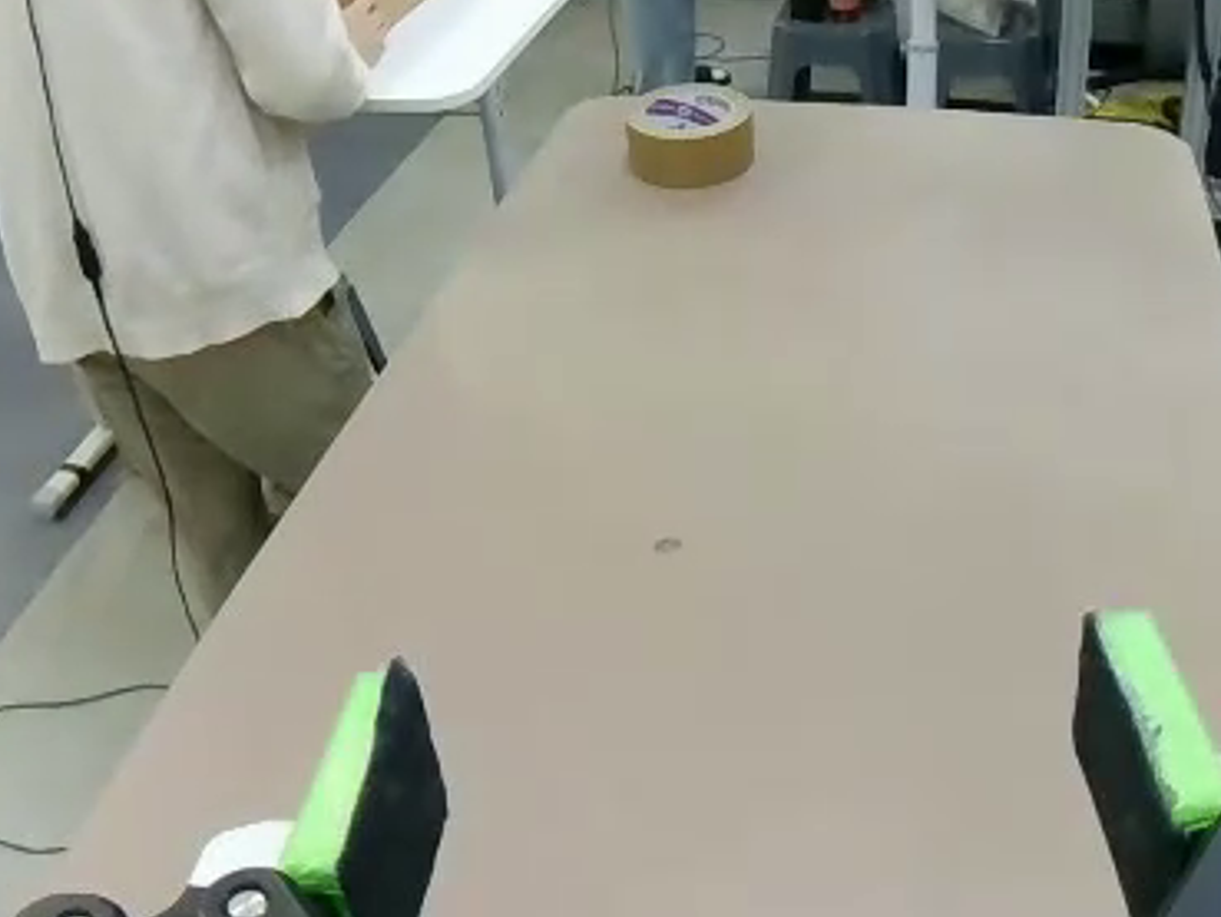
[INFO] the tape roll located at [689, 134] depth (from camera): 98.8 centimeters
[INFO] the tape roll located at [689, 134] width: 10.4 centimeters
